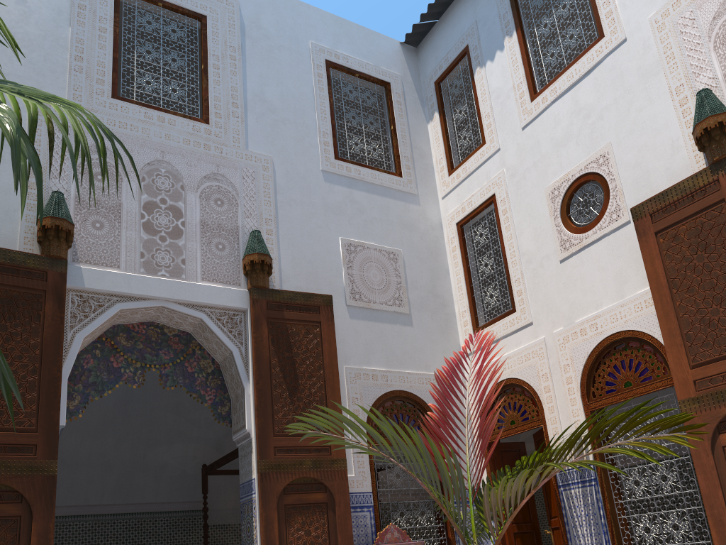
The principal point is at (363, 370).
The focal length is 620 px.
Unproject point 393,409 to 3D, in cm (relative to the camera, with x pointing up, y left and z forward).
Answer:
(-27, -22, 443)

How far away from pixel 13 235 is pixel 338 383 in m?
2.07

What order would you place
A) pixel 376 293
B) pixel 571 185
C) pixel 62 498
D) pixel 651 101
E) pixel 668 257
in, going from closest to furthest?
pixel 668 257 < pixel 651 101 < pixel 571 185 < pixel 376 293 < pixel 62 498

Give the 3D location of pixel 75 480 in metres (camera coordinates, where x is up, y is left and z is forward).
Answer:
(-1.02, 2.67, 5.76)

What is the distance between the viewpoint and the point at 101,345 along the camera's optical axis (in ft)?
12.5

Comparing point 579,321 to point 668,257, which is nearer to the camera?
point 668,257

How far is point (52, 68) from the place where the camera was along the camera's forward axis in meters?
3.87

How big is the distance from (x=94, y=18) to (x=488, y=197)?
9.84ft

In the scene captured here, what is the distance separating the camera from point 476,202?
4.88 metres

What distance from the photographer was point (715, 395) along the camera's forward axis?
3057mm

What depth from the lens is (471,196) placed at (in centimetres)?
494

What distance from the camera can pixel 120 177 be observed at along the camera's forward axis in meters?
3.88

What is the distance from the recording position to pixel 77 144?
2.85m

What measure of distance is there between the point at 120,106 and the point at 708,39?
349cm

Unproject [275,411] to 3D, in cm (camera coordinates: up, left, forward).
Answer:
(-25, 54, 385)

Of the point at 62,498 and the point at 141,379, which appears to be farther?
the point at 62,498

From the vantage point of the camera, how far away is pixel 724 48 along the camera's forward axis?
10.6ft

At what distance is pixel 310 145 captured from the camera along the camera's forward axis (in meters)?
4.77

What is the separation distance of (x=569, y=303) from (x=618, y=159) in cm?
91

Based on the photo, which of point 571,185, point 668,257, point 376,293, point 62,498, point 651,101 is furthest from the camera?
point 62,498

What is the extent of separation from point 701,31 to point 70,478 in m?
5.85

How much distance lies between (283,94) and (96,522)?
13.4ft
